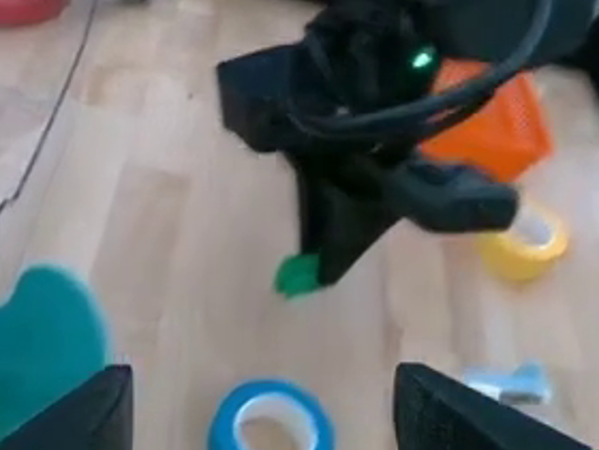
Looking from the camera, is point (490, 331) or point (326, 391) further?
point (490, 331)

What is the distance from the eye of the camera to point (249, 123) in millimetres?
322

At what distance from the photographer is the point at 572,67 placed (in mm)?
761

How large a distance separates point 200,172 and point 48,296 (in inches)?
9.39

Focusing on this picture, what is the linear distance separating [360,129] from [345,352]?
16.8cm

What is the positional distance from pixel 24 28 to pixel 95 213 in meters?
0.20

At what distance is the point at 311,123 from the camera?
1.029ft

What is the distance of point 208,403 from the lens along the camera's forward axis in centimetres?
37.0

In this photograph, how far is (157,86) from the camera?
1.779 ft

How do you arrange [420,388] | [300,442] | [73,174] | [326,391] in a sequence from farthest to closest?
[73,174]
[326,391]
[300,442]
[420,388]

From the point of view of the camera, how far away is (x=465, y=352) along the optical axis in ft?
1.49

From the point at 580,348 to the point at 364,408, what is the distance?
17.3 centimetres

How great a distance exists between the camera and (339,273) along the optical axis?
15.43 inches

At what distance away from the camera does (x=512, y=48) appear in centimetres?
27.4

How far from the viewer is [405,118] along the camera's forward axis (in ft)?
0.95

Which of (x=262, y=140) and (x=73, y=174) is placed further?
(x=73, y=174)

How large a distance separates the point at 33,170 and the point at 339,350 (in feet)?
0.76

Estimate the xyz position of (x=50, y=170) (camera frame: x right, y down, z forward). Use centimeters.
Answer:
(-16.8, -3.7, 45.1)

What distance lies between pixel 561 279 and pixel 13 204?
387mm

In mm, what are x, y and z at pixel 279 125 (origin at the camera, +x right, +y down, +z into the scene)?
(-11, -45, 324)

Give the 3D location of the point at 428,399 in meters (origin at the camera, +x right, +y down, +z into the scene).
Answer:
(0.017, 0.023, 0.094)

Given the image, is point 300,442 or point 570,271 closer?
point 300,442

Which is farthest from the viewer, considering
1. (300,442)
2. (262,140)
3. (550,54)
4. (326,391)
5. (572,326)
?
(572,326)
